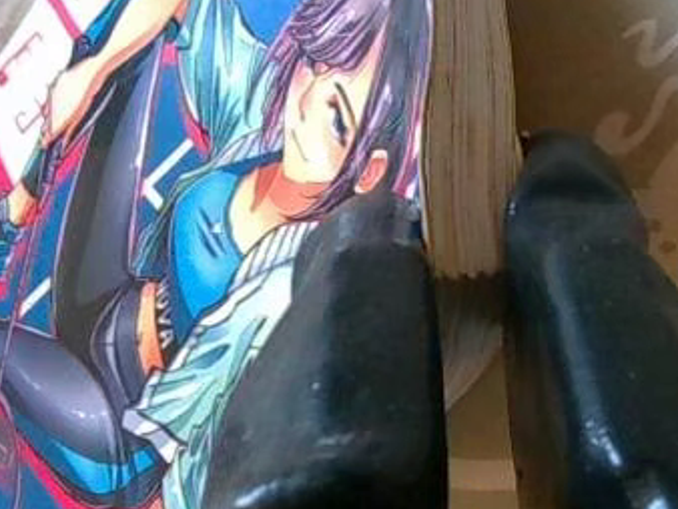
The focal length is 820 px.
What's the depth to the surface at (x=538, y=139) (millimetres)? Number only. 99
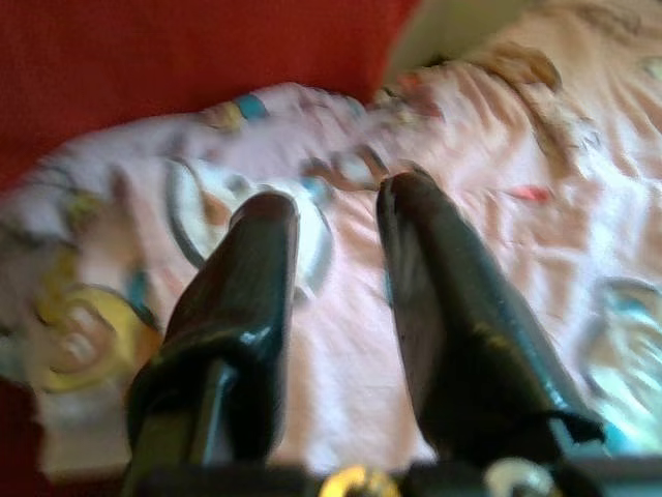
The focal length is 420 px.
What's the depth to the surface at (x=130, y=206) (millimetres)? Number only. 314
